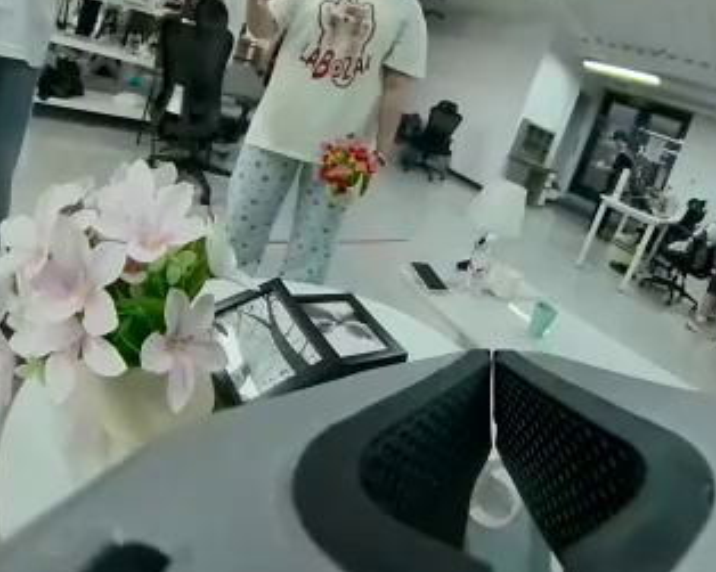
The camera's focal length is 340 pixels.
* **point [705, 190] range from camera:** 3.2 m.
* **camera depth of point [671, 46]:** 2.3 m.
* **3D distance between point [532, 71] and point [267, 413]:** 5.0 m.
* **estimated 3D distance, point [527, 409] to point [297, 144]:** 1.1 m.
